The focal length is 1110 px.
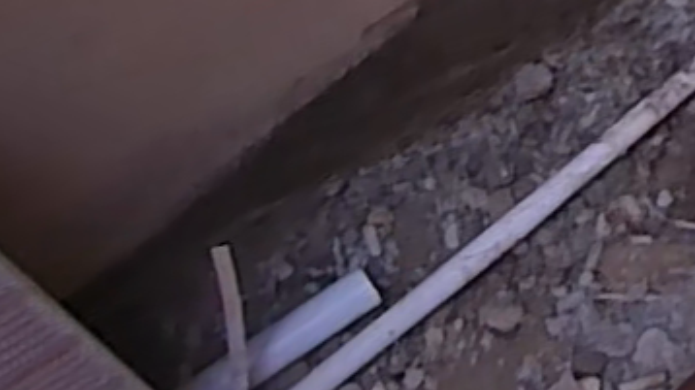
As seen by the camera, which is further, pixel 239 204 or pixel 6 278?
pixel 239 204

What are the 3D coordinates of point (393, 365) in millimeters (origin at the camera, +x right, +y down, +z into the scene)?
(27, 102, 664)

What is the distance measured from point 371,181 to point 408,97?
60mm

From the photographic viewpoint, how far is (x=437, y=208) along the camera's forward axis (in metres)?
0.68

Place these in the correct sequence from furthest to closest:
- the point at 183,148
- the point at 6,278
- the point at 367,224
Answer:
the point at 367,224 → the point at 183,148 → the point at 6,278

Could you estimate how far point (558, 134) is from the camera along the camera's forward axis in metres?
0.70

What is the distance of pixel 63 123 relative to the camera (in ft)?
1.54

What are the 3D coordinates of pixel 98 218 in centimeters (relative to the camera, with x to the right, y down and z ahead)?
(-11.9, 1.2, 55.8)

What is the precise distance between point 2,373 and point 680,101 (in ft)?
1.35

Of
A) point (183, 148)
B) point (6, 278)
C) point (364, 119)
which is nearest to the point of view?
point (6, 278)

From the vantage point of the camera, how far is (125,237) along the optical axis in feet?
1.93

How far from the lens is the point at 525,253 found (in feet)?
2.24

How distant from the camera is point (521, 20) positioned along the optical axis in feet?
2.06

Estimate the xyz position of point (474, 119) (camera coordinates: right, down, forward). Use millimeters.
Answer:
(81, -48, 704)

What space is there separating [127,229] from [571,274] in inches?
10.34

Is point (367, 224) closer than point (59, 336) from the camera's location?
No

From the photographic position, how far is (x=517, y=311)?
666 millimetres

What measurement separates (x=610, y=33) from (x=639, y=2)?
0.087ft

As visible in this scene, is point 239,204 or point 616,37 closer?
point 239,204

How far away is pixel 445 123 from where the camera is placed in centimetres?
70.0

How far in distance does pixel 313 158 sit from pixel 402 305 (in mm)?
101

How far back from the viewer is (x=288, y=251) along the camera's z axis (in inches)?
26.59

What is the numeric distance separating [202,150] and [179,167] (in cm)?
1.6
